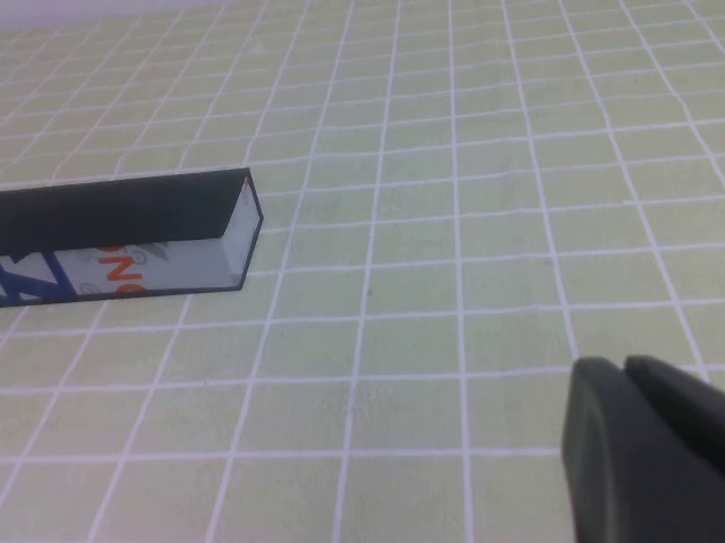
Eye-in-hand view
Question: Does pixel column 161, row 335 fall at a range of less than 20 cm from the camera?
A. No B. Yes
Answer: A

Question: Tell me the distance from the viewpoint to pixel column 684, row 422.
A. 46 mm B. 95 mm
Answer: B

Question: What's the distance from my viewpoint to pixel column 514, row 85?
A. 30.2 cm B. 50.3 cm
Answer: B

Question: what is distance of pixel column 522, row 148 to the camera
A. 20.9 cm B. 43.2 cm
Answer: B

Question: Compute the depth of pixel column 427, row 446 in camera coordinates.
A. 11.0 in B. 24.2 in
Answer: A

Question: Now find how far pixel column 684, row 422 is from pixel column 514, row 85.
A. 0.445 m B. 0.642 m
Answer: A

